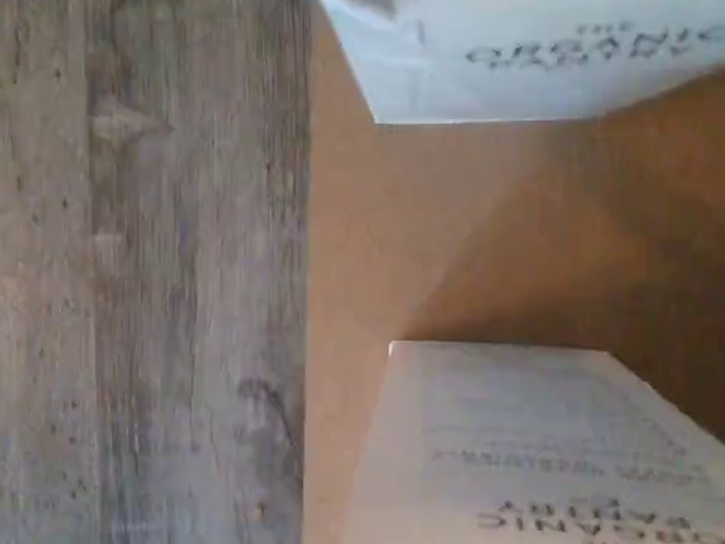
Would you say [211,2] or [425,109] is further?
[211,2]

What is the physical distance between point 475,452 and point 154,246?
23.1cm

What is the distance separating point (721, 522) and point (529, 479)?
27 millimetres

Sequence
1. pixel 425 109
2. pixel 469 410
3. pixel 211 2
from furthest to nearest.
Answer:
pixel 211 2 → pixel 425 109 → pixel 469 410

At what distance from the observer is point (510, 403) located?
0.625 ft

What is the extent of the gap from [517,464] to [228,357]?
0.748ft

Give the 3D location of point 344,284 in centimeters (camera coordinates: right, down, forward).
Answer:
(-0.6, 0.4, 28.1)

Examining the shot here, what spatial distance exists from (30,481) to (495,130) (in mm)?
233

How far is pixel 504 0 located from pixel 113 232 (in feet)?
0.926

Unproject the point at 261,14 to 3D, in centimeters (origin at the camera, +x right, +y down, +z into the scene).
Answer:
(-3.8, -9.6, 34.4)

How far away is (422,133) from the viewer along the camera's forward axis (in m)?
0.275

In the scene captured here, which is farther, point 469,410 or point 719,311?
point 719,311

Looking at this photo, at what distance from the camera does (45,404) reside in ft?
1.180

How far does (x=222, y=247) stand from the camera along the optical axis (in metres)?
0.353

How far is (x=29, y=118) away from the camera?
34.9 centimetres

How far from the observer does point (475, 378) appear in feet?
0.717

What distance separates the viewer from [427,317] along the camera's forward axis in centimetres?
28.0

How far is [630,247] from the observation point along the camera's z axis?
27.3 centimetres

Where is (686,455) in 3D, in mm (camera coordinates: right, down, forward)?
(54, 31, 154)

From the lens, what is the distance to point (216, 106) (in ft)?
1.140

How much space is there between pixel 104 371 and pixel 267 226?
0.088 meters

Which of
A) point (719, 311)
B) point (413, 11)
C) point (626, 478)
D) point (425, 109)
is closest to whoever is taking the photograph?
point (413, 11)
